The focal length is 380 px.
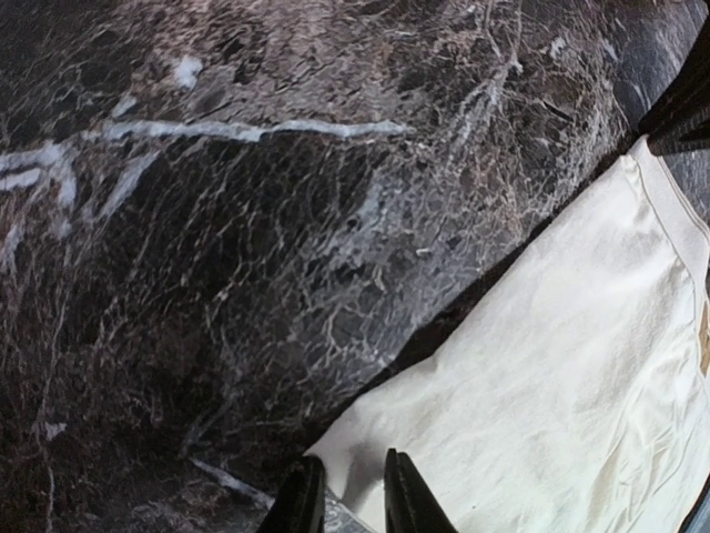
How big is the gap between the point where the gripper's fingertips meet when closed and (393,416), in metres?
0.018

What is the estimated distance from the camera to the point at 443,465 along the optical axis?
104 millimetres

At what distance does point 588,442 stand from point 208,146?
0.170 meters

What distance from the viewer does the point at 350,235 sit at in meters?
0.096

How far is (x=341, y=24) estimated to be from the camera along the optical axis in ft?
0.305

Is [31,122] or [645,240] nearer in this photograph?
[31,122]

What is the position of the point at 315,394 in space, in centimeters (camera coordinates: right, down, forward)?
(-0.8, 3.3, 9.5)

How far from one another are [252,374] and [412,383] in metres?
0.043

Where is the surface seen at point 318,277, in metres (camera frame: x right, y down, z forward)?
(-0.007, 0.002, 0.094)

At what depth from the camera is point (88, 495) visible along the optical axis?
0.250ft

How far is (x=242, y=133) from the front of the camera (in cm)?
8.7

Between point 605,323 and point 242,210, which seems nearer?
point 242,210

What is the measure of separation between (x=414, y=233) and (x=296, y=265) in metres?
0.033

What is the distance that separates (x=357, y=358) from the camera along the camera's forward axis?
98mm

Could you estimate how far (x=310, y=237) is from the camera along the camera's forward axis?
0.305 ft

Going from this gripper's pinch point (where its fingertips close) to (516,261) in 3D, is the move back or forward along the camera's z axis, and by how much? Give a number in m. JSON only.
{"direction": "forward", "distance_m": 0.020}

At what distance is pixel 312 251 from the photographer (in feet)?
0.306

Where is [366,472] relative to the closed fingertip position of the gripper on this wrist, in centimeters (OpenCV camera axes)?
(0.3, 0.2, 0.3)

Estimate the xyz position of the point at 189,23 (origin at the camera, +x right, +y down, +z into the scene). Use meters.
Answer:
(-0.041, -0.065, 0.081)

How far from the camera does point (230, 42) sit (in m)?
0.084

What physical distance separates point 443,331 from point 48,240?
108 millimetres

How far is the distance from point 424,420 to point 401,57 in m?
0.105

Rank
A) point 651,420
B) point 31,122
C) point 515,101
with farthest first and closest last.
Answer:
point 651,420 → point 515,101 → point 31,122

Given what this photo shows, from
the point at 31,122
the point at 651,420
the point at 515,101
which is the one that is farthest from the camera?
the point at 651,420

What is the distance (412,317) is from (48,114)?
0.112m

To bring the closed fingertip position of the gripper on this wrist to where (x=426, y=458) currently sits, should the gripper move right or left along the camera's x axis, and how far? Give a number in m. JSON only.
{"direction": "right", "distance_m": 0.022}

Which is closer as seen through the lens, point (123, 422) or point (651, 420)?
point (123, 422)
